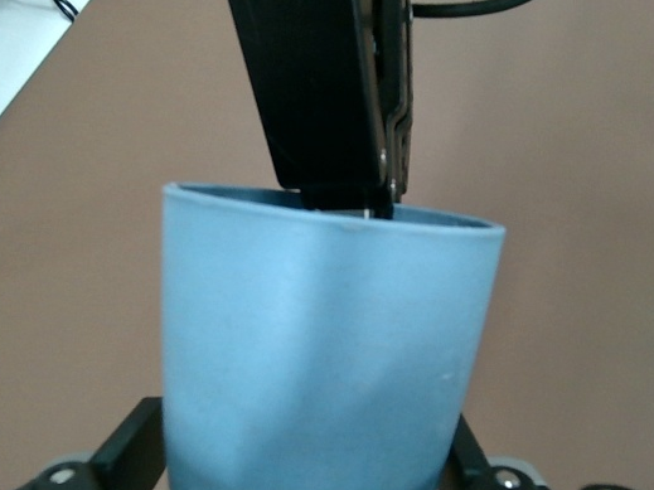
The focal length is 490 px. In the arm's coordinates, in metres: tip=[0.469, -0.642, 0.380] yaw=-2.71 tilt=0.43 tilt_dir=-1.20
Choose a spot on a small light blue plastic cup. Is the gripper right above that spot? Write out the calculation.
Small light blue plastic cup: pixel (321, 333)
Where the gripper would land: (297, 431)
Gap right in the image: about 0.008 m
Gap up in the image: about 0.019 m
Image right, in the arm's axes = (cos(yaw), sin(yaw)) = (cos(-2.71), sin(-2.71)) = (-0.908, -0.418)
Image up, in the arm's axes = (-sin(yaw), cos(yaw)) = (0.418, -0.908)
Move = gap right * image right + gap up * image up = 0.008 * (-0.908, -0.418) + 0.019 * (0.418, -0.908) = (0.001, -0.021) m
New position = tip + move = (0.469, -0.642) + (0.001, -0.021) = (0.470, -0.663) m
Distance to move = sqrt(0.001^2 + (-0.021)^2) = 0.021 m
Lined up (within 0.02 m)? 0.021 >= 0.02, so no
